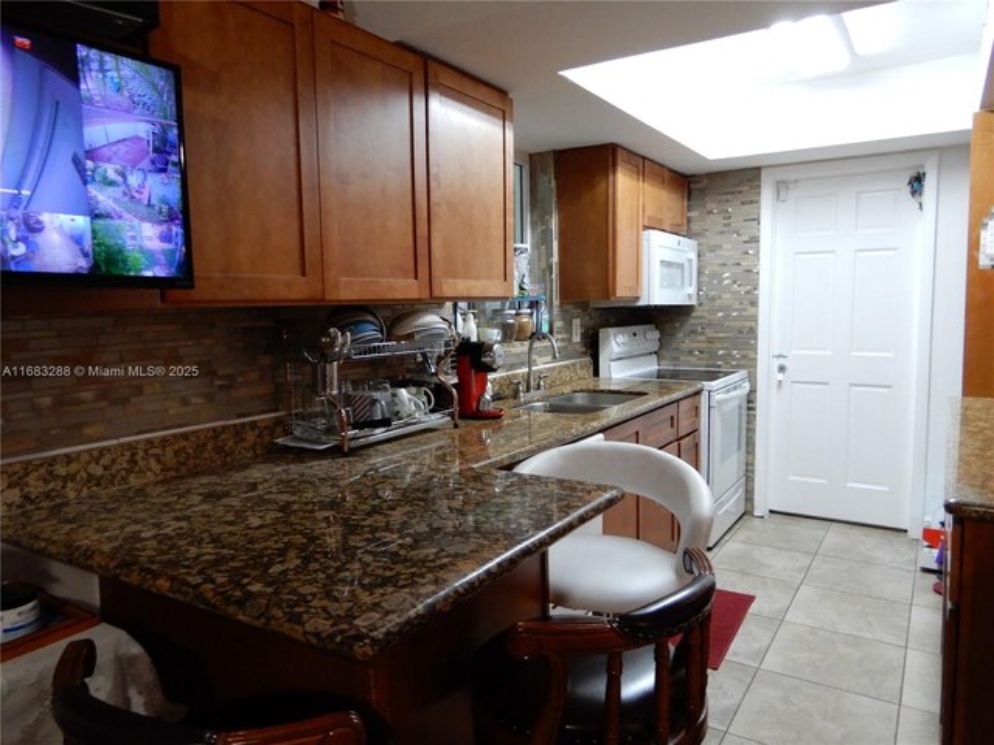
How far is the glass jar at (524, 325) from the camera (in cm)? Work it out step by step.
Opposite edges: (524, 309), (524, 341)
Real size ≈ 14.8 cm
Size in pixels = 341 − 309 = 32 px
Focal length ≈ 680 px
Depth = focal length × real size / size in pixels = 680 × 14.8 / 32 = 314.5 cm
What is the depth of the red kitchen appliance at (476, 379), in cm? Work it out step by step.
Opposite edges: (473, 340), (481, 419)
Real size ≈ 29.8 cm
Size in pixels = √((481 − 473)² + (419 − 340)²) = 79 px
Depth = focal length × real size / size in pixels = 680 × 29.8 / 79 = 256.5 cm
